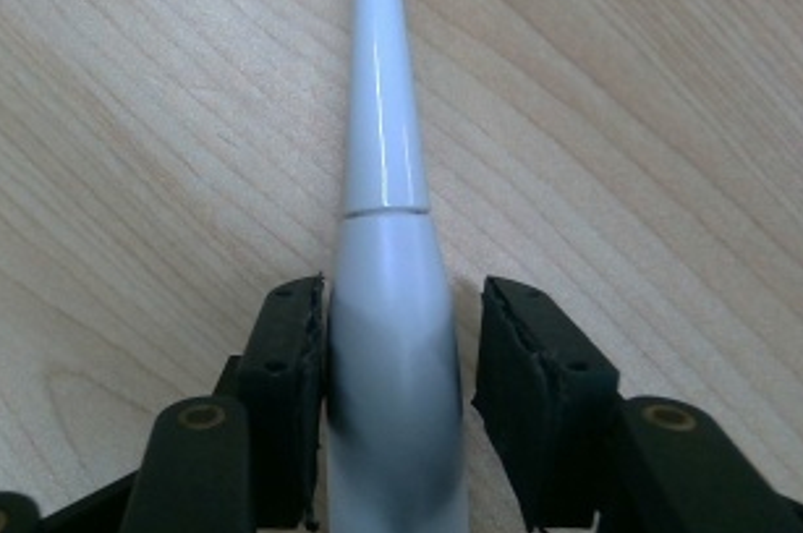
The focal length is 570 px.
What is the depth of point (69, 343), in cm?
11.2
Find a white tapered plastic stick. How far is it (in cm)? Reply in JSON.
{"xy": [385, 142], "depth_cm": 8.6}
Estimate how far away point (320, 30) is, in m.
0.114
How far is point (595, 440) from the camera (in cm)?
7.0
